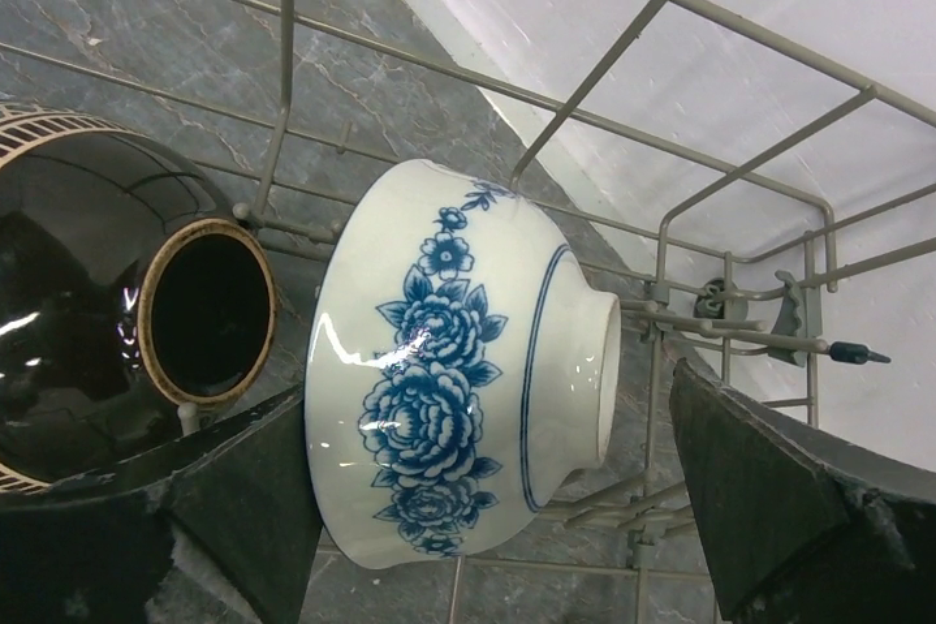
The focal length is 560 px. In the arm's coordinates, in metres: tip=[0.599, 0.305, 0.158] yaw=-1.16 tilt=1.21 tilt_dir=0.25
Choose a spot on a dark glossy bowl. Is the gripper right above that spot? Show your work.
Dark glossy bowl: at (82, 298)
Spot straight below the gripper: (508, 376)
Offset right in the picture ≈ -0.101 m
Offset up in the picture ≈ 0.012 m
Picture right, in the arm's axes = (cos(yaw), sin(yaw)) = (cos(-1.16), sin(-1.16)) = (0.399, -0.917)
Picture up, in the arm's axes = (-sin(yaw), cos(yaw)) = (0.917, 0.399)
Move = offset right · picture right + offset up · picture up = -0.101 · (0.399, -0.917) + 0.012 · (0.917, 0.399) = (-0.029, 0.097) m
Target = tip + move = (0.599, 0.305) + (-0.029, 0.097) = (0.570, 0.402) m
Distance to move = √((-0.029)² + 0.097²) = 0.101 m
Lined up (within 0.02 m)? 0.101 ≥ 0.02, so no
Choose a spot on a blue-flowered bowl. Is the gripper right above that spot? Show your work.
Blue-flowered bowl: at (447, 377)
Spot straight below the gripper: (508, 376)
Offset right in the picture ≈ -0.026 m
Offset up in the picture ≈ -0.007 m
Picture right, in the arm's axes = (cos(yaw), sin(yaw)) = (cos(-1.16), sin(-1.16)) = (0.399, -0.917)
Picture up, in the arm's axes = (-sin(yaw), cos(yaw)) = (0.917, 0.399)
Move = offset right · picture right + offset up · picture up = -0.026 · (0.399, -0.917) + (-0.007) · (0.917, 0.399) = (-0.017, 0.021) m
Target = tip + move = (0.599, 0.305) + (-0.017, 0.021) = (0.582, 0.326) m
Distance to move = √((-0.017)² + 0.021²) = 0.027 m
Lined up (within 0.02 m)? 0.027 ≥ 0.02, so no
